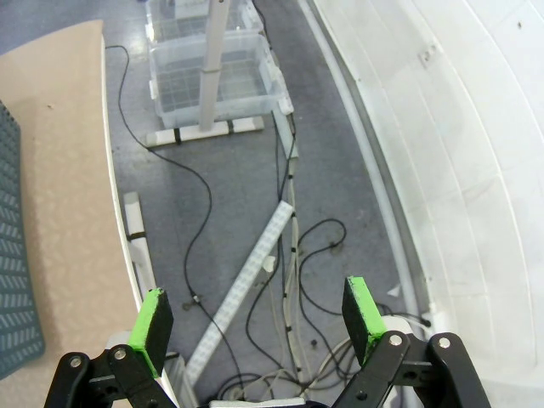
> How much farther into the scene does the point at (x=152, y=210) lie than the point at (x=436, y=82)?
about 19.9 centimeters
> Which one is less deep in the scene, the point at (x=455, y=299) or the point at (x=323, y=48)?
the point at (x=455, y=299)
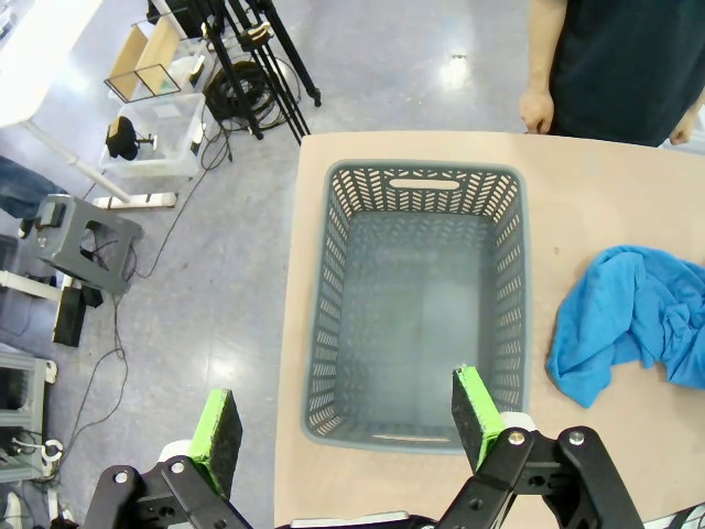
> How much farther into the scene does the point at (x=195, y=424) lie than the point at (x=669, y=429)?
about 96.9 centimeters
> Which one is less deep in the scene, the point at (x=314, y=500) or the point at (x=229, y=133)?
the point at (x=314, y=500)
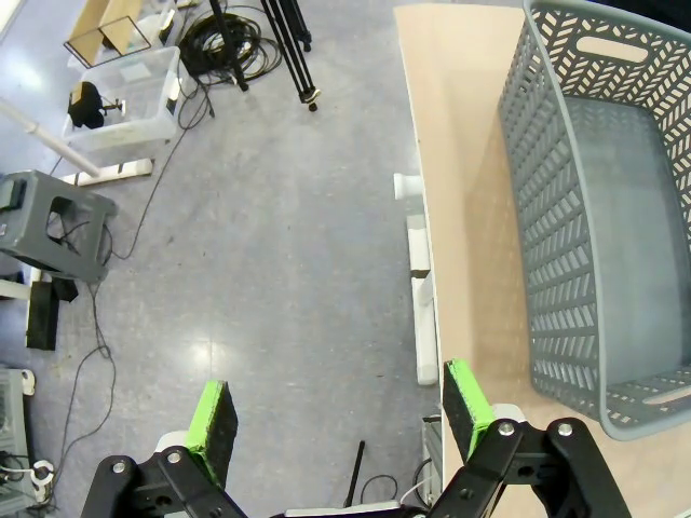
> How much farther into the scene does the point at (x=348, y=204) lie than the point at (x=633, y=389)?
about 99.3 centimeters
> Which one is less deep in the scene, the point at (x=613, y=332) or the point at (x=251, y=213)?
the point at (x=613, y=332)
